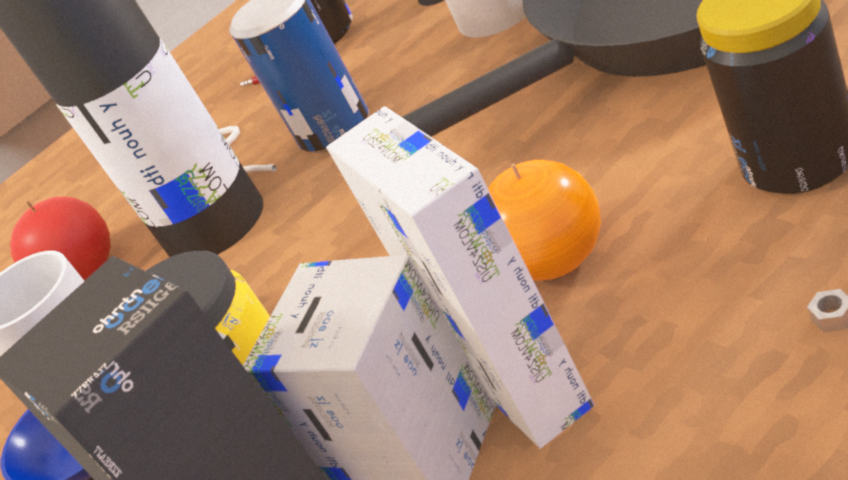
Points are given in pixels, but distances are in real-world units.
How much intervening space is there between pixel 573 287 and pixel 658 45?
0.195 meters

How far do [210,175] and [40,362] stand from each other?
0.369m

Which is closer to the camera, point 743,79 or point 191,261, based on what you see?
point 743,79

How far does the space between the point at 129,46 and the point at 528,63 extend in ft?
0.909

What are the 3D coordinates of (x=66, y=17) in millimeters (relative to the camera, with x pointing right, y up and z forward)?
(-237, 147, 766)

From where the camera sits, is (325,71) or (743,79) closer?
(743,79)

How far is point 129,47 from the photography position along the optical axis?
2.614ft

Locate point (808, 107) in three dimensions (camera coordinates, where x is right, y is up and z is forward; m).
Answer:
(0.209, 0.072, 0.629)

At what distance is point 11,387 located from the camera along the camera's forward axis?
51.8 centimetres

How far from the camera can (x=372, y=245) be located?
81.2 centimetres

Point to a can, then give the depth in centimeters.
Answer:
[299,70], 88.6 centimeters

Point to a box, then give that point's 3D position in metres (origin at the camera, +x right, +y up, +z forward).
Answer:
[371, 373], at (-0.025, -0.062, 0.540)

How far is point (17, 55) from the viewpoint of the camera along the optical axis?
3.226 metres

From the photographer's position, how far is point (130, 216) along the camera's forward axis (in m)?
0.993

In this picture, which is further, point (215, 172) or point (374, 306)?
point (215, 172)

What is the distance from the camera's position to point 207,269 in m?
0.665

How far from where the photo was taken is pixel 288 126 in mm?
931

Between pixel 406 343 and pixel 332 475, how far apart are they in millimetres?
90

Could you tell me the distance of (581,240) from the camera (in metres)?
0.671
